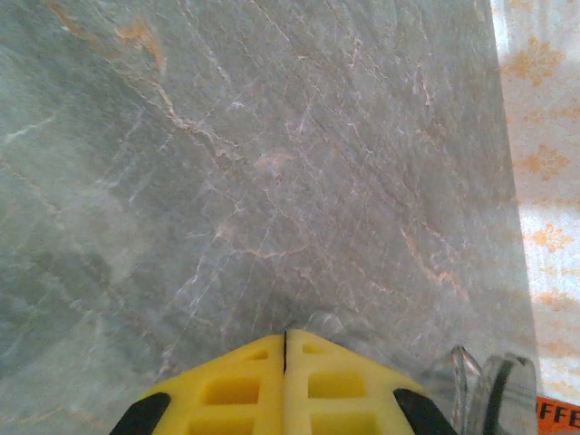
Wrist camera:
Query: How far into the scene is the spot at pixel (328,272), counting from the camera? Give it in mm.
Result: 216mm
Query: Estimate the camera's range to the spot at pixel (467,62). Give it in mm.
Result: 364mm
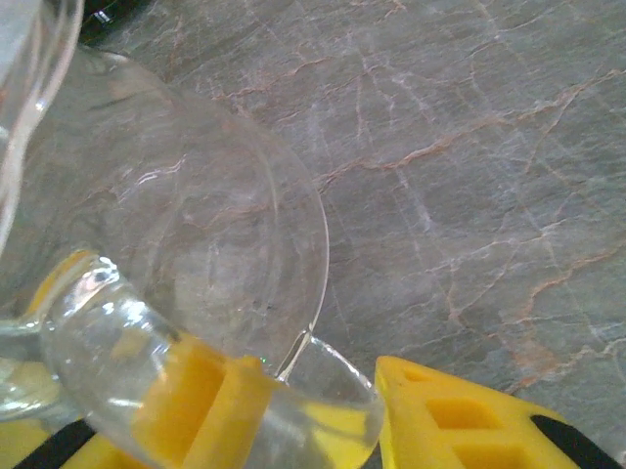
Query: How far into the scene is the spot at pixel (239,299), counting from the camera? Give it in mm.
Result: 131mm
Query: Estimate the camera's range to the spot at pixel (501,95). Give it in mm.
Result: 126mm
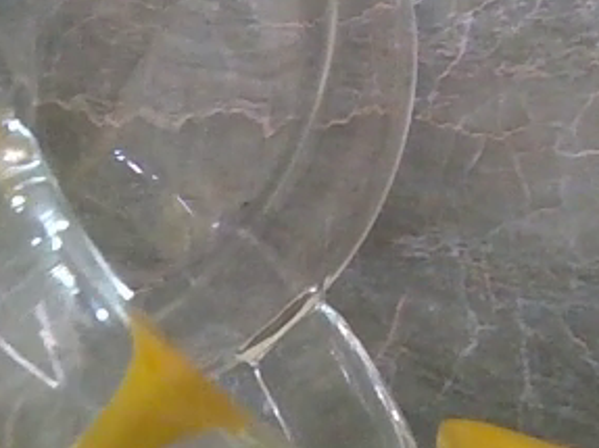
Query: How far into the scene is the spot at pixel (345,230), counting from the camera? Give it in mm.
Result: 136mm
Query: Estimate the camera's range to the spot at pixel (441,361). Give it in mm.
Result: 131mm
